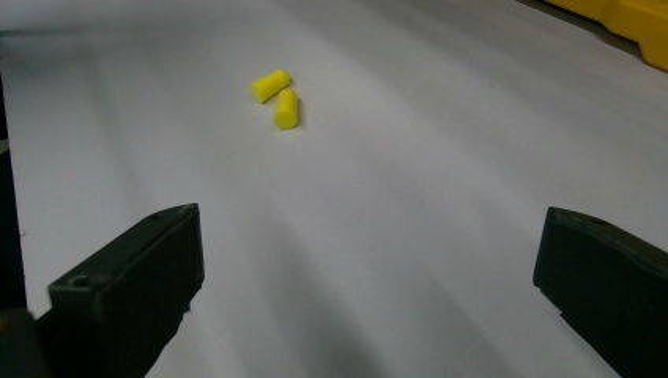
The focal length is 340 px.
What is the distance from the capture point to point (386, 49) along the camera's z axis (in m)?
0.219

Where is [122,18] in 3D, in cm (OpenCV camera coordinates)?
(-18.4, -14.9, 29.5)

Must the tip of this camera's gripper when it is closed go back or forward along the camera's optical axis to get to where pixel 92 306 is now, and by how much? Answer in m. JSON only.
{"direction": "back", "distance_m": 0.061}

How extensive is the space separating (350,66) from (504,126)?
9.7cm

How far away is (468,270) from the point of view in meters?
0.131

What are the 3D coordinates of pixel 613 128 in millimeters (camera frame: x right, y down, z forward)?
(132, -29, 160)

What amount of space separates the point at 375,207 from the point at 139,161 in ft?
0.440

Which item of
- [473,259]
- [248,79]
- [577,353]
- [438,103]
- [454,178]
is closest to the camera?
[577,353]

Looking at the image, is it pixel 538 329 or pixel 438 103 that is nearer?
pixel 538 329

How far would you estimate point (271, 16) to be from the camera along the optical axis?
262mm

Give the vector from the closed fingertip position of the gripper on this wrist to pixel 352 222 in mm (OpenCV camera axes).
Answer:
(-1, 8, 37)

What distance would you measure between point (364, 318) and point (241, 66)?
182mm

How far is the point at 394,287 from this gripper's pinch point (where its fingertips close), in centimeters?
3.9

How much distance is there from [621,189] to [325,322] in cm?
13.3

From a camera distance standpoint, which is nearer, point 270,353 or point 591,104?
point 270,353

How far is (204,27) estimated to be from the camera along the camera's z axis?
0.267 meters

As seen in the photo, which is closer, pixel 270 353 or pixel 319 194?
pixel 270 353

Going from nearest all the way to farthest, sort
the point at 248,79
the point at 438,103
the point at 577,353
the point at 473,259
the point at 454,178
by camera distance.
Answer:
the point at 577,353, the point at 473,259, the point at 454,178, the point at 438,103, the point at 248,79

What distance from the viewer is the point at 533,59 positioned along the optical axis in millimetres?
196

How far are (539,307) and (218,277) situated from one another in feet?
0.404

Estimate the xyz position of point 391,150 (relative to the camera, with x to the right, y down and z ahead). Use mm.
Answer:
(29, -19, 171)

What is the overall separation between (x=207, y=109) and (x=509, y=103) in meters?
0.172

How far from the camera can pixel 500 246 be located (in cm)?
13.5

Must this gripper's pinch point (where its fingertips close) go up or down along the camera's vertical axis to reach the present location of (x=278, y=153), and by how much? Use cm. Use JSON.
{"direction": "up", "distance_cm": 2.5}

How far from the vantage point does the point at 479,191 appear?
150mm

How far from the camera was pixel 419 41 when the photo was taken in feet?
0.720

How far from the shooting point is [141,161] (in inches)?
7.46
